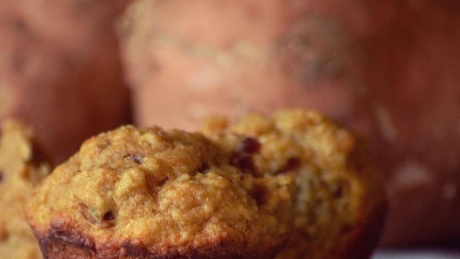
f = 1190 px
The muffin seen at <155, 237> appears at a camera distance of 0.214 metres.
